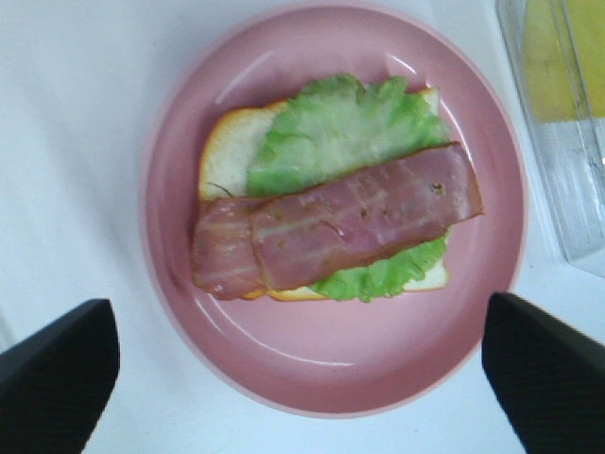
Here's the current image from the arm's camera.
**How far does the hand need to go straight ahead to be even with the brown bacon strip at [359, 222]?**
Looks like 11.6 centimetres.

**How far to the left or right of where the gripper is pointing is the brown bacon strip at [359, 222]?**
About 3.2 centimetres to the right.

